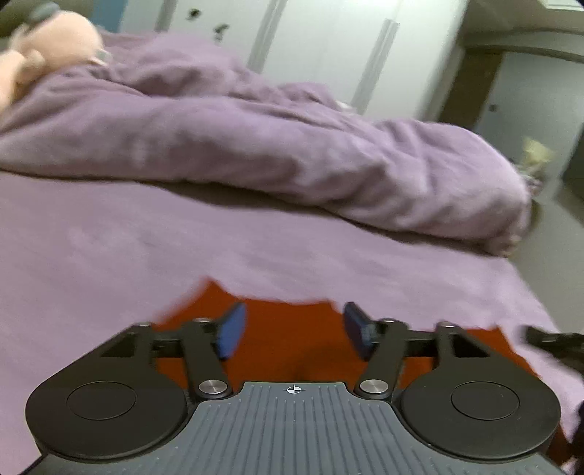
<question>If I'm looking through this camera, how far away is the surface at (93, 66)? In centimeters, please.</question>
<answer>38.5 centimeters</answer>
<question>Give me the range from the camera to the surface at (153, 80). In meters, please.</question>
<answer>0.430 meters</answer>
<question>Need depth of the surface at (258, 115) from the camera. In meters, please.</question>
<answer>0.415 meters</answer>
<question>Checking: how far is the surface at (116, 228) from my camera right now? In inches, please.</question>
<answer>10.9 inches</answer>
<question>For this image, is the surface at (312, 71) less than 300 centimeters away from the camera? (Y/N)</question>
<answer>Y</answer>
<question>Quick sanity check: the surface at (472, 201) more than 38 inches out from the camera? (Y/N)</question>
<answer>N</answer>
